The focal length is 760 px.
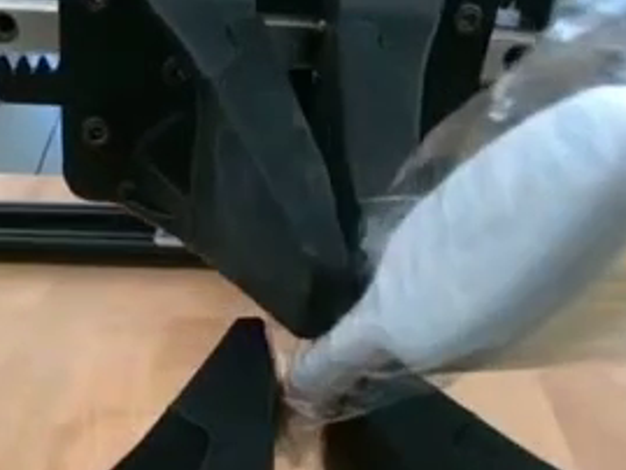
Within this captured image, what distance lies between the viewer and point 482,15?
0.452 feet

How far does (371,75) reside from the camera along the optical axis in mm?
112

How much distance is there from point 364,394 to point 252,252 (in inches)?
1.13

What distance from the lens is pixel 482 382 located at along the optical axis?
0.46 metres

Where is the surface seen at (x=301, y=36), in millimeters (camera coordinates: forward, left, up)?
(139, 2, 37)

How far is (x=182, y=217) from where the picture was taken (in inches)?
5.18

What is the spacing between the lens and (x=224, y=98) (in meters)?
0.10

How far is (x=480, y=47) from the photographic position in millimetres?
140

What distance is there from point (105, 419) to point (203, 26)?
0.34 meters

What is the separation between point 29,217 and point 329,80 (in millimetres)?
538

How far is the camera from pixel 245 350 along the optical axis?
94 millimetres

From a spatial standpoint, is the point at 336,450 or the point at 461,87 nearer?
the point at 336,450

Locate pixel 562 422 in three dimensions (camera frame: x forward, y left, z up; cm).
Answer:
(43.3, -13.5, -10.2)

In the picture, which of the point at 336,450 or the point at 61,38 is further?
the point at 61,38

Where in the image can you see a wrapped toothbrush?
(568, 233)

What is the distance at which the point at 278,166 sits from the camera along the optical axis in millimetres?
99

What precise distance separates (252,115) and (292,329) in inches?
1.17

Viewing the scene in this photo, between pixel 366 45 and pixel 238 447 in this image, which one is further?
pixel 366 45
